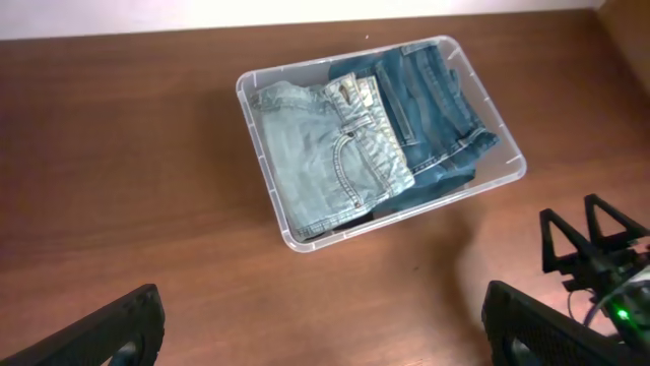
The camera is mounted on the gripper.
The straight-line distance between the gripper tips and the denim at pixel column 337, row 161 is 15.2 inches.
